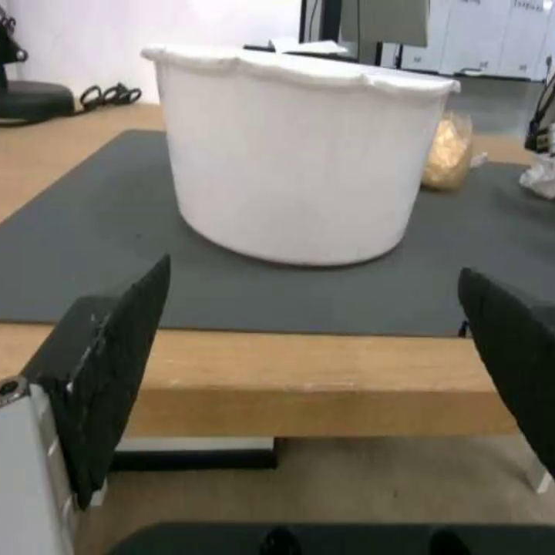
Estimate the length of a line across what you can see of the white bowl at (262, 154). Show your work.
True size ≈ 18.4 cm
Edge pixels: (168, 141), (420, 177)
Size in pixels = √((420 − 168)² + (177 − 141)²) = 255 px
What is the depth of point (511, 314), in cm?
9.9
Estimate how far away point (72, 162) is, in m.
0.411
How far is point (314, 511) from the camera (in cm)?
101.9
